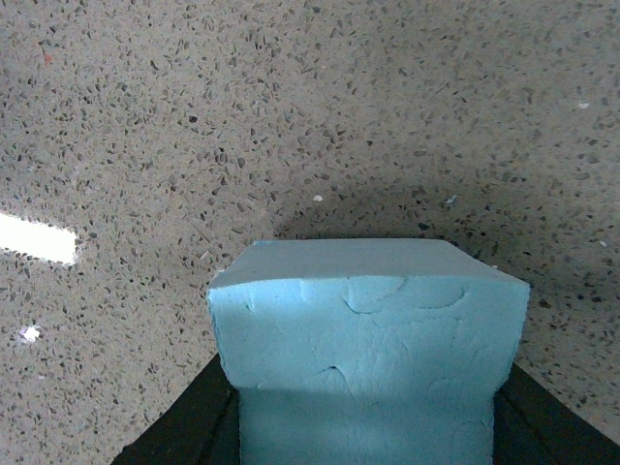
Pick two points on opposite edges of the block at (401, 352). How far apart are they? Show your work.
Real span ~ 5.4 cm
Opposite edges: (219, 352), (515, 352)
Span in the image = 515 - 219 = 296 px
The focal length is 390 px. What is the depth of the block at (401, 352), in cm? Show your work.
Distance = focal length * real span / span in the image = 390 * 5.4 / 296 = 7.1 cm
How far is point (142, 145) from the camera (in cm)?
14.4
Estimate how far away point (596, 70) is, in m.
0.118
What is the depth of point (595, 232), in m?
0.122
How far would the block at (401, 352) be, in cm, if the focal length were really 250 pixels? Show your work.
Distance = focal length * real span / span in the image = 250 * 5.4 / 296 = 4.6 cm
